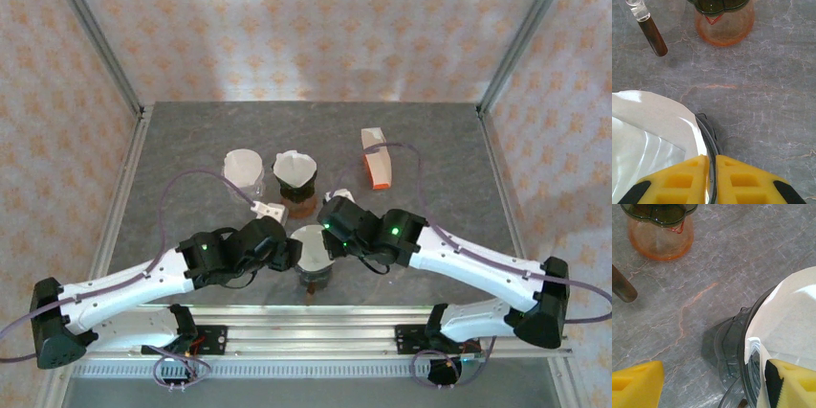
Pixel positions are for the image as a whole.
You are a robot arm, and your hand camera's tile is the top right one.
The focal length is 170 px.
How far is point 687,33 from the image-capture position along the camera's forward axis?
12.10 inches

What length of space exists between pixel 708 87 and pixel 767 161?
153mm

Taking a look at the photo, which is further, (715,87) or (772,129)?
(715,87)

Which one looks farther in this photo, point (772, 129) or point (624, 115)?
point (772, 129)

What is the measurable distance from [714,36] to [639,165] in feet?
0.799

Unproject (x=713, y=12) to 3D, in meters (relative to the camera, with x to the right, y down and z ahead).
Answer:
(-0.001, -0.111, 0.205)

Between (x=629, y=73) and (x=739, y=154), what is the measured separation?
250 mm

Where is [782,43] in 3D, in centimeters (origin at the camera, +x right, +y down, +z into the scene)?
(11.6, -10.0, 28.3)

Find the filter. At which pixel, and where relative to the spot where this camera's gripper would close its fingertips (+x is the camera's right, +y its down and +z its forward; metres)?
[637, 127], offset (-0.056, -0.015, 0.029)

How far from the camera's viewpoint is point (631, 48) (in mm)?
318

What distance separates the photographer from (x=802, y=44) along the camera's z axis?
279 millimetres

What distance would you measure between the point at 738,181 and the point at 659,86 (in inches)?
10.28

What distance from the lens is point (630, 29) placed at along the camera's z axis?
0.324 meters

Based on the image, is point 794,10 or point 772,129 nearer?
point 772,129

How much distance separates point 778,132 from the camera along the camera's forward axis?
266mm

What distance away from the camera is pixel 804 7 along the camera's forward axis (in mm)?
286

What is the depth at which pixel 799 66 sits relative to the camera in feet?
0.901

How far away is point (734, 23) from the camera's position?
29.6cm
